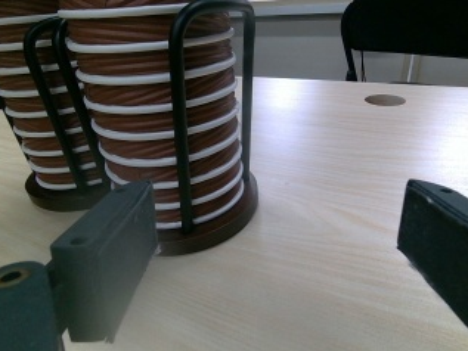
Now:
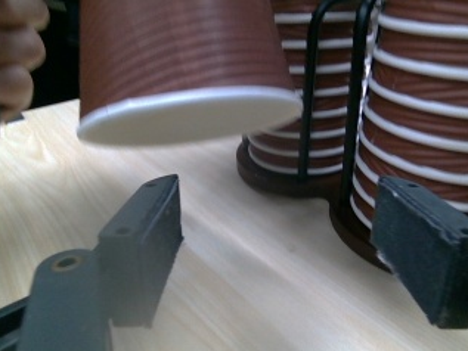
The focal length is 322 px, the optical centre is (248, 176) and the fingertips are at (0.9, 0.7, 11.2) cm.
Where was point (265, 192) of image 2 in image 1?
[53, 211]
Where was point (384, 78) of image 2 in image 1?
[95, 95]
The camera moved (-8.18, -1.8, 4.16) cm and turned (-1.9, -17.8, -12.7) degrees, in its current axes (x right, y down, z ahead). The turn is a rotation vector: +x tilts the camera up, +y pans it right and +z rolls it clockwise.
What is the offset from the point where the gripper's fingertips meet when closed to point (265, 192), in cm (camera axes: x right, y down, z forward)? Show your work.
Match in image 1: (53, 211)
Lens distortion: small
With the camera's turn undone = (53, 211) rotated by (1.9, 17.8, 12.7) degrees = (169, 169)
Shift in x = 169 - 265 = -96 px
Pixels from centre = 169 - 248 = -79 px
Depth = (focal length × move right - pixels from centre × move ahead) / shift = (322 × (-8.18) - (-79) × 4.16) / (-96) = (-2633.96 - (-328.64)) / (-96) = -2305.32 / (-96) = 24.0 cm
Right of the camera = (x - centre x) × depth / focal length = (265 - 248) × 24.0 / 322 = 1.3 cm
Down from the camera = (y - centre y) × depth / focal length = (192 - 176) × 24.0 / 322 = 1.2 cm
Offset = (right, down, depth) - fingertips = (1.3, 1.2, 24.0) - (0.9, 0.7, 11.2) = (0.4, 0.5, 12.8) cm
Would closing now pinch that exact spot? no
